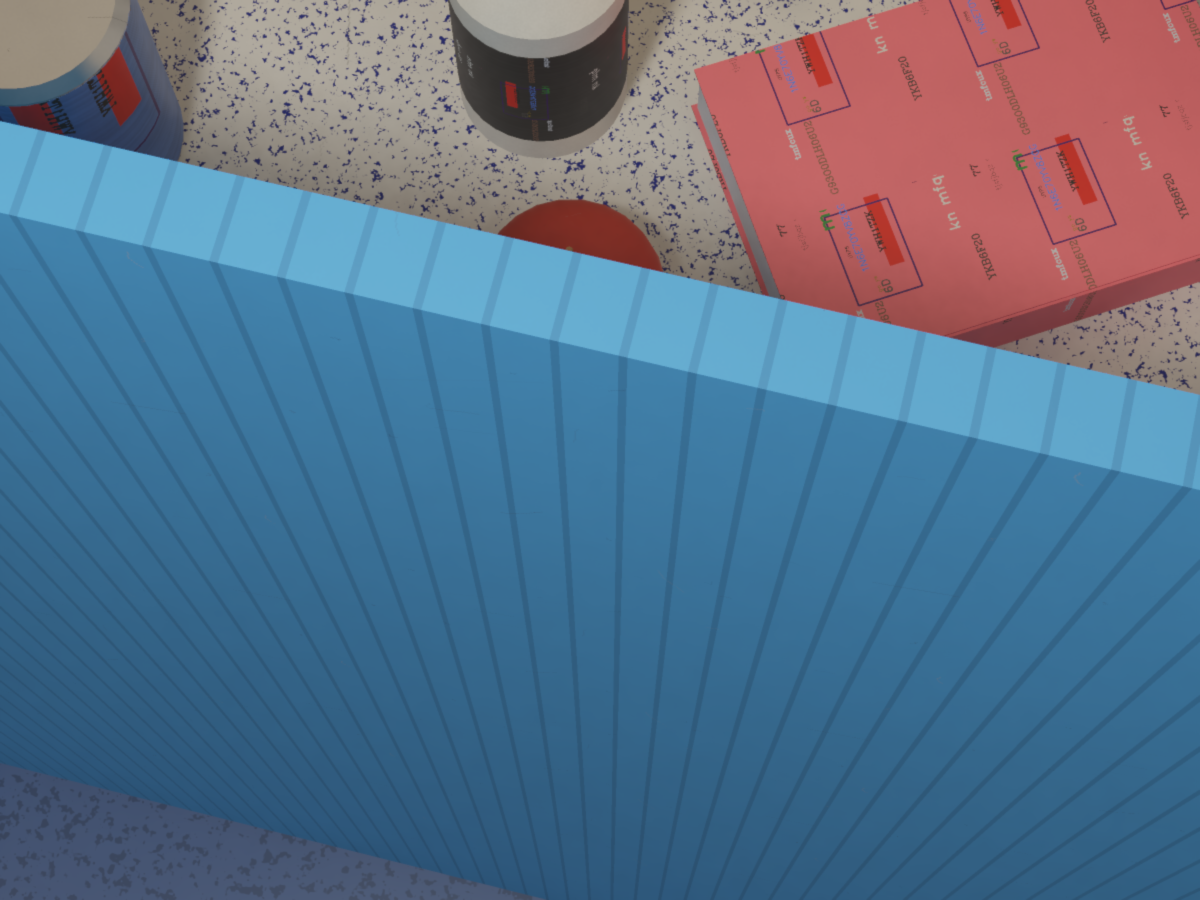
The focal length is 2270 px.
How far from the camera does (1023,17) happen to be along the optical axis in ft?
2.769

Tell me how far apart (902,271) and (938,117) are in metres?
0.063

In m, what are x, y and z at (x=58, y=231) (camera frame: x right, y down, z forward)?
(-0.114, -0.046, 0.478)

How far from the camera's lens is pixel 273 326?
1.652 ft

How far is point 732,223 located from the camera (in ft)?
2.798

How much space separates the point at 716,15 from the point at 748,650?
0.299 metres

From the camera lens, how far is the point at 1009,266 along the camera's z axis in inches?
32.05

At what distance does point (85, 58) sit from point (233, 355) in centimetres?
26.0

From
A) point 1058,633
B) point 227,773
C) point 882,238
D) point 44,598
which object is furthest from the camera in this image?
point 227,773

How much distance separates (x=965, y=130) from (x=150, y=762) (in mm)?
707

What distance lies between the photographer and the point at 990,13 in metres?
0.845

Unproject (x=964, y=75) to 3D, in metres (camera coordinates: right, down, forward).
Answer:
(0.134, -0.138, 0.837)

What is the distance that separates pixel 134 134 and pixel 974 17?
311 millimetres

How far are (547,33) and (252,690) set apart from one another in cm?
35.6

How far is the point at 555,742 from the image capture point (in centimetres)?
92.6

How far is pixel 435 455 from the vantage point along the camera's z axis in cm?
56.9

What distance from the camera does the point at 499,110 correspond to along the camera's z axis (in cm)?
83.0

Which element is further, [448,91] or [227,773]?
[227,773]

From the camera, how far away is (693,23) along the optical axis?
0.878m

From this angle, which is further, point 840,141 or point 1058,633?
point 840,141

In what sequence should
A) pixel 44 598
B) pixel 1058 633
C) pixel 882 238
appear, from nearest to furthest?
pixel 1058 633 → pixel 882 238 → pixel 44 598

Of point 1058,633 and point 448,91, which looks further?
point 448,91

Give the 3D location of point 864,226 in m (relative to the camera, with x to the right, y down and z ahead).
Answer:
(0.095, -0.081, 0.819)
